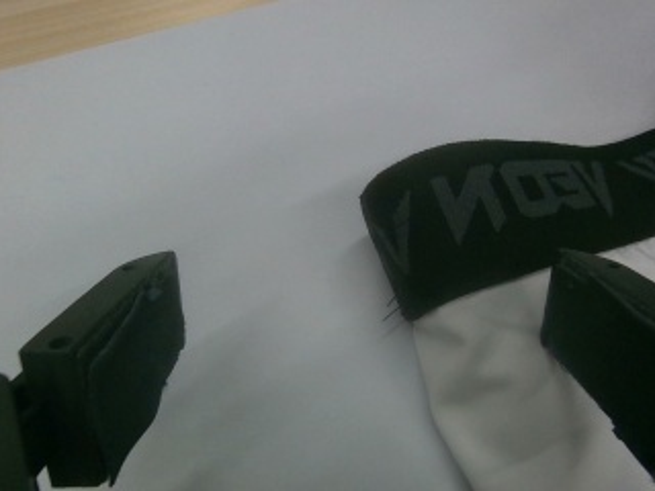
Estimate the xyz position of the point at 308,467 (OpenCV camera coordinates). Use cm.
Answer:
(-0.4, 5.0, 10.0)

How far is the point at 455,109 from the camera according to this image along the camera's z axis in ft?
0.56

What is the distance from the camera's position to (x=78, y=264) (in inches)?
4.91

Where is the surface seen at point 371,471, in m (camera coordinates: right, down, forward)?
(0.010, 0.052, 0.101)

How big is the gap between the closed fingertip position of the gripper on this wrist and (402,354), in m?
0.03

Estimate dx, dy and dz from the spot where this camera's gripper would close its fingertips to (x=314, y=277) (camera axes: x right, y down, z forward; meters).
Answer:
(-0.012, 0.003, 0.015)

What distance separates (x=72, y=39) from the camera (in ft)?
0.72

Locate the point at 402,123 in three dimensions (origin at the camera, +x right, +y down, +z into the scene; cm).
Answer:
(2.8, -4.5, 16.6)

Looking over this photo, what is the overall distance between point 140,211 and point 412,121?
0.333 feet

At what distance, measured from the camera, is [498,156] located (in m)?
0.11

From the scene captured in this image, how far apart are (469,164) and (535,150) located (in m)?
0.02

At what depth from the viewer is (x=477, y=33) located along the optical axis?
20.2 centimetres

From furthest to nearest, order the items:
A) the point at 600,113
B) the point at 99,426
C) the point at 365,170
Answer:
the point at 600,113 → the point at 365,170 → the point at 99,426

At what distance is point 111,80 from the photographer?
0.17 metres

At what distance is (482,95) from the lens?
178mm

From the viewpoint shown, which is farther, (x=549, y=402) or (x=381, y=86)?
(x=381, y=86)

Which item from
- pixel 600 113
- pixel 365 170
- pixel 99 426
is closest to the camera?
pixel 99 426

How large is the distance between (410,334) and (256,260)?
4.8cm

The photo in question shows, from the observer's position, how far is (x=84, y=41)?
21.9 centimetres

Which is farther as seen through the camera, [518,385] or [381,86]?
[381,86]

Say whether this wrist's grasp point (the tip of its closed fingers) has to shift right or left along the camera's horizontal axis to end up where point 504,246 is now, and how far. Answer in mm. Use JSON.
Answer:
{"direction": "right", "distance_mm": 33}

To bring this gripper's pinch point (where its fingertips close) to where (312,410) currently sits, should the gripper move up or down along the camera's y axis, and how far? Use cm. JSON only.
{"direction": "down", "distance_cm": 3.4}

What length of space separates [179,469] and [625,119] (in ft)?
0.64

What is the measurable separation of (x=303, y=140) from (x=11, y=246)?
0.10 metres

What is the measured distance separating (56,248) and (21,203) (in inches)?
0.90

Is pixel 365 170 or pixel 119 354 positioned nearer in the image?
pixel 119 354

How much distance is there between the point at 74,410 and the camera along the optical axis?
0.196ft
